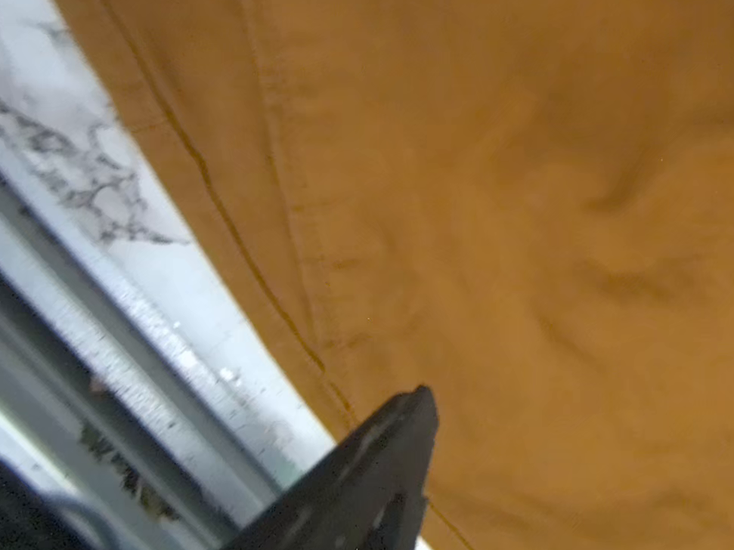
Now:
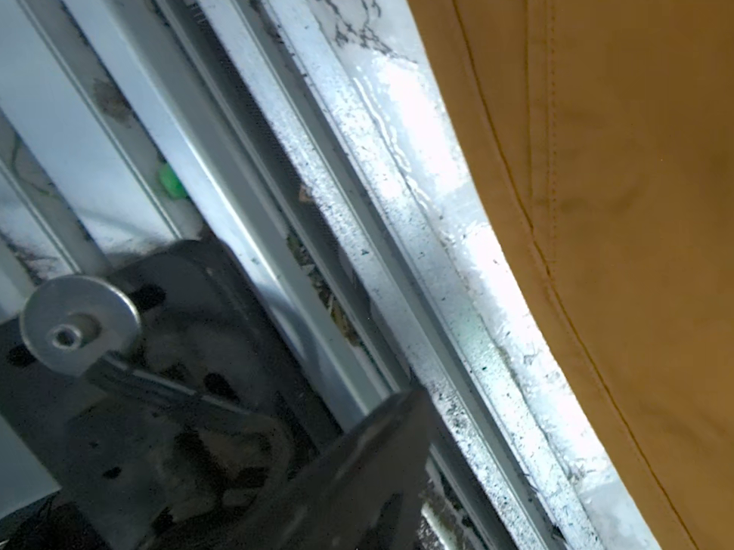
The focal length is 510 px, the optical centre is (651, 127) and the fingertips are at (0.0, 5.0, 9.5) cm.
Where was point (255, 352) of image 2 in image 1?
out of view
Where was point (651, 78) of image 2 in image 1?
[409, 217]
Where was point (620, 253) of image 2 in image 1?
[415, 372]
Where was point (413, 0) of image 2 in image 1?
[172, 192]
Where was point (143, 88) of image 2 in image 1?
out of view
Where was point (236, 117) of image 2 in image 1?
[13, 325]
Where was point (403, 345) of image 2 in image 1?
[227, 507]
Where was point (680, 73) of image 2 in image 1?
[436, 207]
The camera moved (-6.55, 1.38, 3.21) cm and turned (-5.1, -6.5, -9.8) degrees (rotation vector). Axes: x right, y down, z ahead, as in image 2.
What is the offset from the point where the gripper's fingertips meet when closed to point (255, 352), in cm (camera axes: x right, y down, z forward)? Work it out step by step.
Match in image 1: out of view, so can't triangulate
Depth by eye ≈ 15.5 cm
Right of the camera ≈ -12.1 cm
Down from the camera ≈ 6.4 cm
Offset = (right, down, depth) − fingertips = (-12.1, 6.4, 15.5) − (0.0, 5.0, 9.5) = (-12.1, 1.4, 6.0) cm
Is that point where the fingertips would close? no
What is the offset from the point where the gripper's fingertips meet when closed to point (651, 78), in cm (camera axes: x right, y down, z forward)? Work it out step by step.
Match in image 1: (409, 217)
Lens distortion: small
Without the rotation = (409, 217) rotated by (5.1, 6.5, 9.8) degrees = (471, 133)
Shift in x = 471 − 651 = -180 px
Pixels from centre = 471 − 651 = -180 px
Depth = (focal length × move right − pixels from centre × move ahead) / shift = (510 × (-6.55) − (-180) × 3.21) / (-180) = (-3340.5 − (-577.8)) / (-180) = -2762.7 / (-180) = 15.3 cm
Right of the camera = (x − centre x) × depth / focal length = (651 − 651) × 15.3 / 510 = 0.0 cm
Down from the camera = (y − centre y) × depth / focal length = (78 − 127) × 15.3 / 510 = -1.5 cm
Offset = (right, down, depth) − fingertips = (0.0, -1.5, 15.3) − (0.0, 5.0, 9.5) = (0.0, -6.5, 5.8) cm
Is that point where the fingertips would close? no
